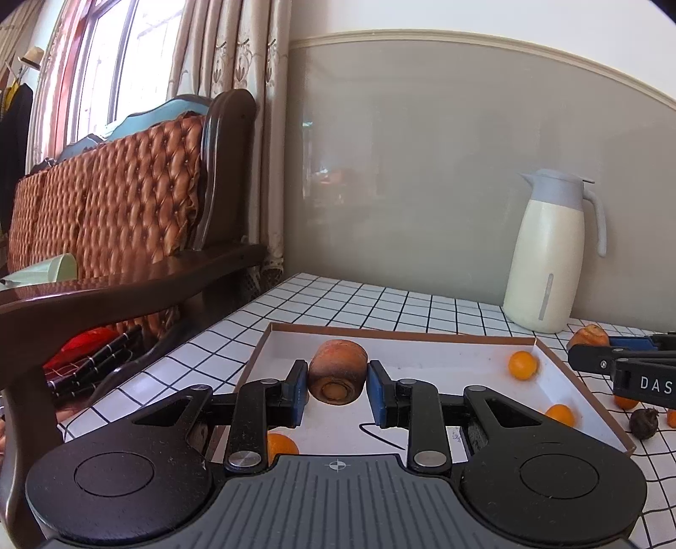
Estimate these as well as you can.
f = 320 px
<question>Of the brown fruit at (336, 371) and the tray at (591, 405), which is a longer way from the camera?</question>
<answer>tray</answer>
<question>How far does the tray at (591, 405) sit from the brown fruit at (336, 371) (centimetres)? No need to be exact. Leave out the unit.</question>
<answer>27</answer>
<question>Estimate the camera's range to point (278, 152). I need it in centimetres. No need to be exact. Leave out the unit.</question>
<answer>63</answer>
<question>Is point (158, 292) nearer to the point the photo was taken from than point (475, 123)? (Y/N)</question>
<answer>Y.</answer>
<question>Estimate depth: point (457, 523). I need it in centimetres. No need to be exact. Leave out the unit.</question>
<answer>4</answer>
